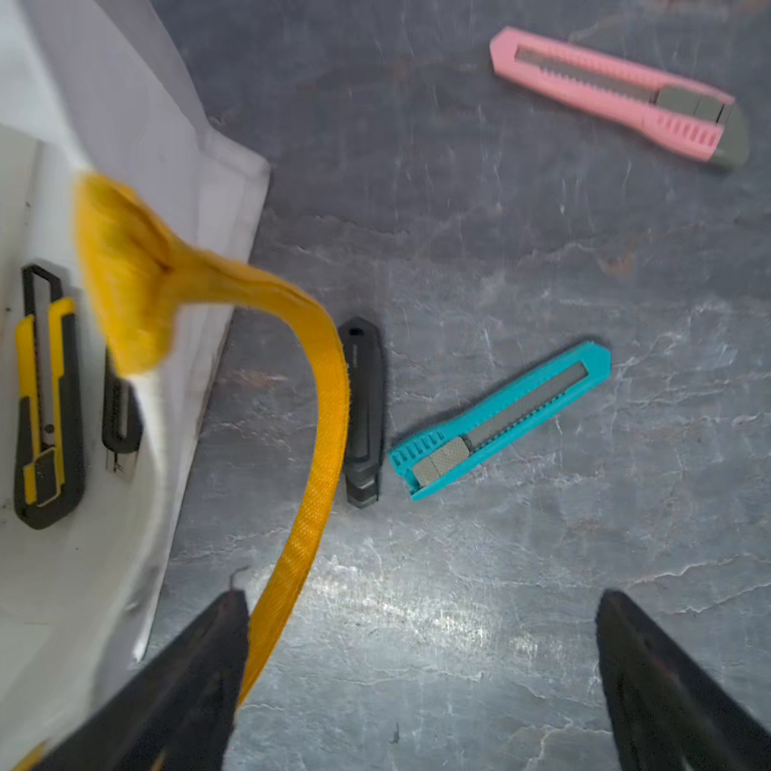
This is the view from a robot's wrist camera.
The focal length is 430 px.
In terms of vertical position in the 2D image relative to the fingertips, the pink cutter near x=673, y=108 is further up.
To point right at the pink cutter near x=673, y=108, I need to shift 148 mm to the right and 106 mm up.
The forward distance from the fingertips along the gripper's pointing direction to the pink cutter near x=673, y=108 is 229 mm.
